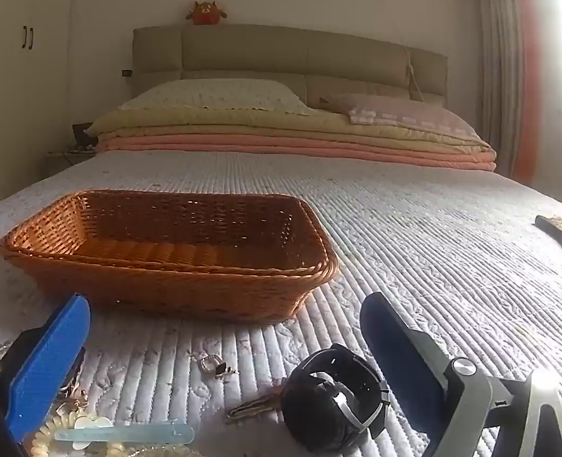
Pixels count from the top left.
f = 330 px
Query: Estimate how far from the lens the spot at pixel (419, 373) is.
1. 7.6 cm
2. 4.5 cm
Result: 1.
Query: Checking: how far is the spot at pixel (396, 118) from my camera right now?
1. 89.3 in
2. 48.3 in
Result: 2.
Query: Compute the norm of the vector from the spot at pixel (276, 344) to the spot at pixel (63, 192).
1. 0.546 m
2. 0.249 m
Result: 1.
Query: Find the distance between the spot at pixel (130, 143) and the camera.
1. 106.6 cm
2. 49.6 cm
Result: 1.
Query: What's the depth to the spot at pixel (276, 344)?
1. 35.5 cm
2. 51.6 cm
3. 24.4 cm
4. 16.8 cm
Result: 3.
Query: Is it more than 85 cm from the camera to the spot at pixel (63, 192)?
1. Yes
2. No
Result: 2.
